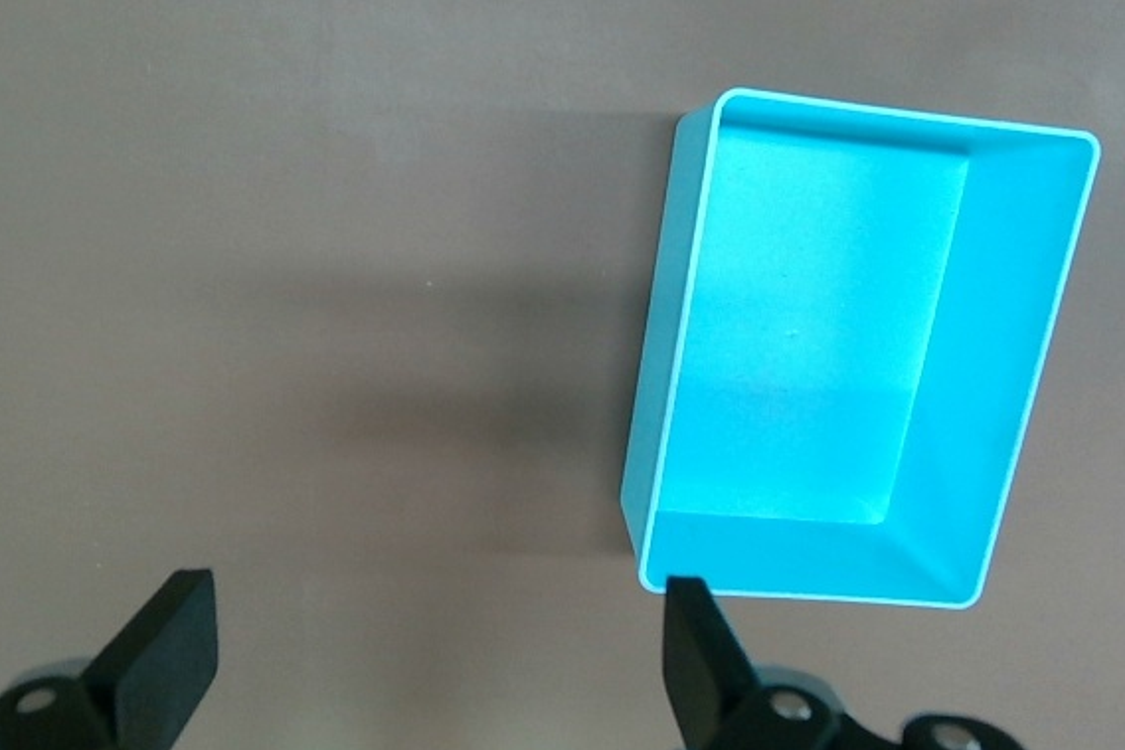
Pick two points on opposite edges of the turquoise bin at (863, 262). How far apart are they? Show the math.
Real size ≈ 24.6 cm
Opposite edges: (648, 328), (1035, 386)
Apparent size = √((1035 - 648)² + (386 - 328)²) = 391 px
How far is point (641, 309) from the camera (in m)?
0.56
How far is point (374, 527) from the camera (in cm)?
58.5
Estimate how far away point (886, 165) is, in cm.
54.7
